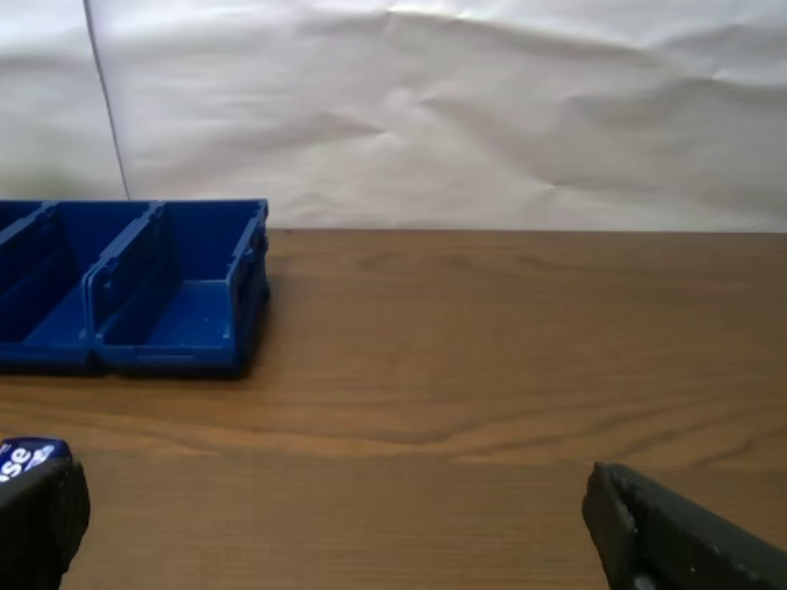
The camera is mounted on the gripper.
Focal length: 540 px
Query: Measure the gap from the fingertips to the blue tray at (120, 284). Round it.
Result: about 13 inches
